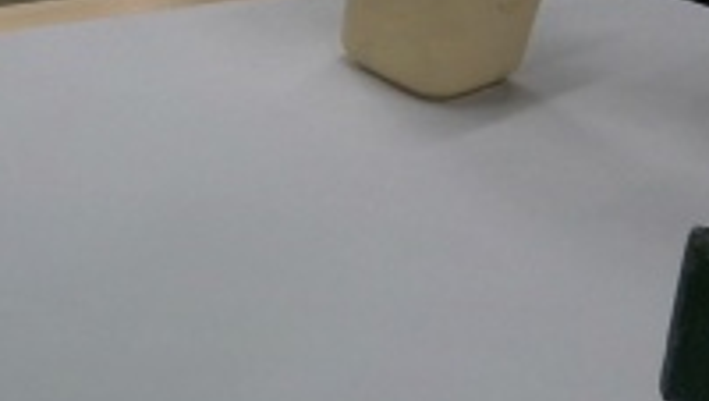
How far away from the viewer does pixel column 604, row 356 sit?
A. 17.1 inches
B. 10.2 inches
B
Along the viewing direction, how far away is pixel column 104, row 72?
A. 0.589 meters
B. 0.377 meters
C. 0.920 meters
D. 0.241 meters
B
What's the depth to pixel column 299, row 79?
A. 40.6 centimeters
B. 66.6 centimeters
A
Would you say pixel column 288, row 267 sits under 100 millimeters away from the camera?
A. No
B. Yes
A
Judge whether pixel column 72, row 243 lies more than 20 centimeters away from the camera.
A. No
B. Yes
B
